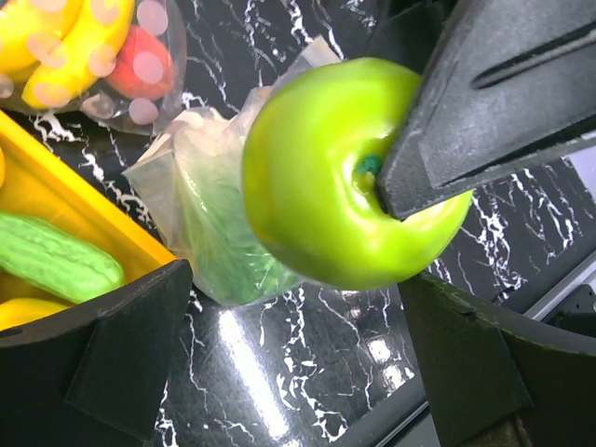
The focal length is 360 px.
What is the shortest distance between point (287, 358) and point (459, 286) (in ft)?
0.81

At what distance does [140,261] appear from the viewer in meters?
0.31

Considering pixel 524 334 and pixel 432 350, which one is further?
pixel 432 350

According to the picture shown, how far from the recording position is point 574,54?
0.09m

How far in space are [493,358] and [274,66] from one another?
43.7 cm

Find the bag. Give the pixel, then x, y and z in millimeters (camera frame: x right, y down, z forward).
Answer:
(206, 214), at (-64, -8, 252)

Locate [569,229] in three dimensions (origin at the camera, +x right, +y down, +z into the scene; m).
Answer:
(0.433, 0.004, 0.575)

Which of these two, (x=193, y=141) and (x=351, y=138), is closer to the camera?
(x=351, y=138)

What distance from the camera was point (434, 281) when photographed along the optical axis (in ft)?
0.40

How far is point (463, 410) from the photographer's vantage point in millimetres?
94

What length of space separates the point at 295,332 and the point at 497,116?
0.32 meters

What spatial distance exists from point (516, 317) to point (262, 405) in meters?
0.30

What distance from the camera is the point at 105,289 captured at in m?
0.28

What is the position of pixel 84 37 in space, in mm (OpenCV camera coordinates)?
(-164, -144, 274)

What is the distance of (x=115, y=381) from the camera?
0.297 ft

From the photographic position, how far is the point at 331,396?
368mm

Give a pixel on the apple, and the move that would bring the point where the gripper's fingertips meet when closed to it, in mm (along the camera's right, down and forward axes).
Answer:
[325, 176], offset (9, -32, -56)

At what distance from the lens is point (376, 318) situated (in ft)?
1.34

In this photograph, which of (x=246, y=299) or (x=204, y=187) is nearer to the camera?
(x=204, y=187)
